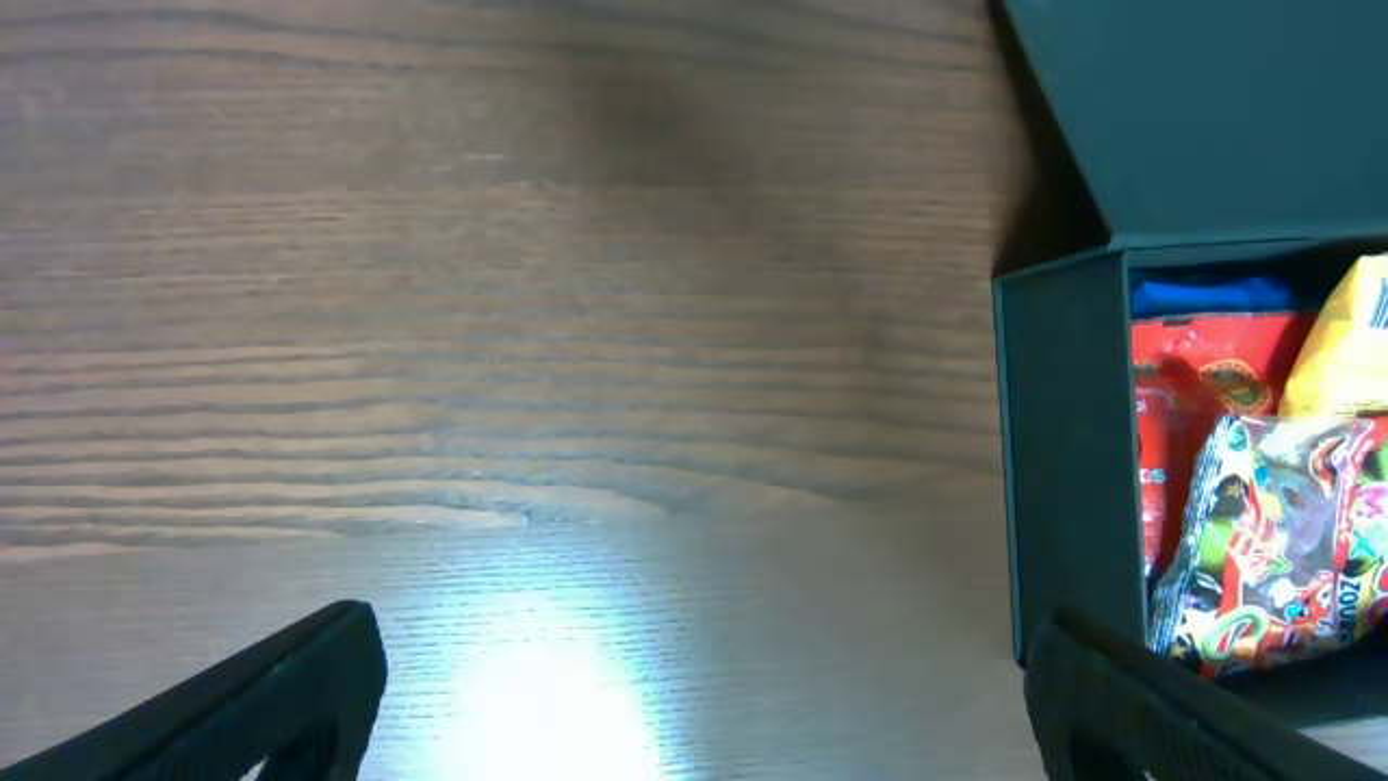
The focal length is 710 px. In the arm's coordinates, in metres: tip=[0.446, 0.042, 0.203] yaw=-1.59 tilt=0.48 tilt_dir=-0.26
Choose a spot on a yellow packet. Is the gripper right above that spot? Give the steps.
Yellow packet: pixel (1337, 387)
Going straight down, the gripper lands at: (636, 473)
Offset right in the image ~ 0.268 m
Offset up in the image ~ 0.040 m
Image right, in the arm's axes = (cos(yaw), sin(yaw)) = (cos(-1.59), sin(-1.59)) = (-0.019, -1.000)
Image up, in the arm's axes = (-sin(yaw), cos(yaw)) = (1.000, -0.019)
Move = offset right * image right + offset up * image up = 0.268 * (-0.019, -1.000) + 0.040 * (1.000, -0.019) = (0.035, -0.269) m
New position = tip + move = (0.446, 0.042) + (0.035, -0.269) = (0.481, -0.227) m
Length of the move = sqrt(0.035**2 + (-0.269)**2) = 0.271 m
Lined up (within 0.02 m)? 0.271 >= 0.02, so no
